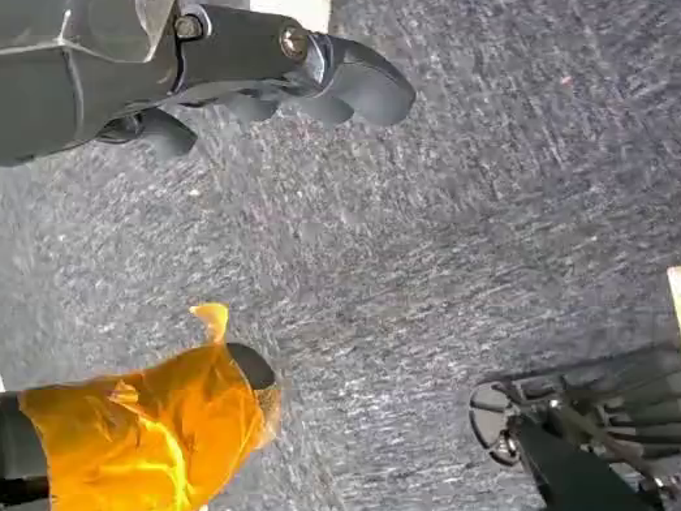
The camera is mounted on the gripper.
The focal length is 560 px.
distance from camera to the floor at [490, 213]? Somewhere near 625 mm.
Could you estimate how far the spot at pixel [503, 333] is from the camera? Approximately 637 mm.
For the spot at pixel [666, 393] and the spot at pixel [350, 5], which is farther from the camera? The spot at pixel [350, 5], by depth.
